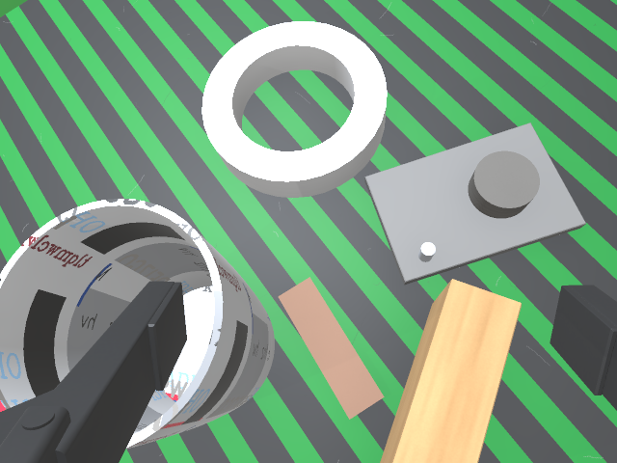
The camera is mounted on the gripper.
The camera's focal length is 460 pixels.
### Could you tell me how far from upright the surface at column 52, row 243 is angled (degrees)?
0

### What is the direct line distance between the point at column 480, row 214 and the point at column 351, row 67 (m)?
0.118

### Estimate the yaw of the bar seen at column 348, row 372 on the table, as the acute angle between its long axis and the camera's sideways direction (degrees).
59

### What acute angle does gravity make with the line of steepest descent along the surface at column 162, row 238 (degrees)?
1

